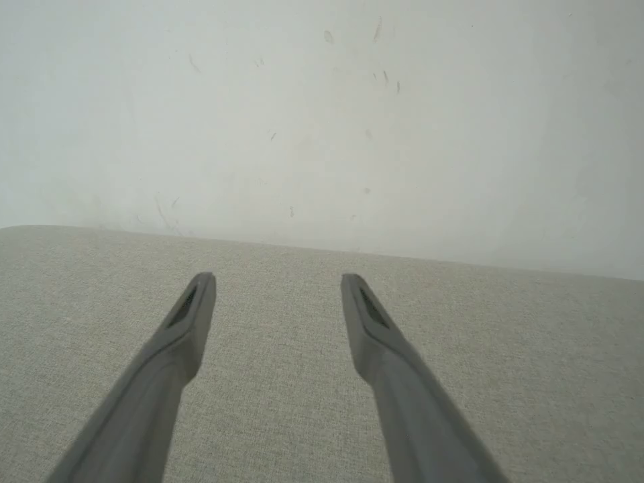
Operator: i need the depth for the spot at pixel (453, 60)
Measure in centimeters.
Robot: 43.2 centimeters
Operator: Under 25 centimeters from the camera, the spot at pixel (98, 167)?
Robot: no
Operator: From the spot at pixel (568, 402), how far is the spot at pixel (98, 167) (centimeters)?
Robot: 72.0 centimeters
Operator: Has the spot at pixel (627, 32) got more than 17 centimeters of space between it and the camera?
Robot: yes
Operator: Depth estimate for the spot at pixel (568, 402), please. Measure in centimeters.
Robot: 25.4 centimeters
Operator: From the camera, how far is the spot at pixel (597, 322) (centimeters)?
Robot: 34.5 centimeters
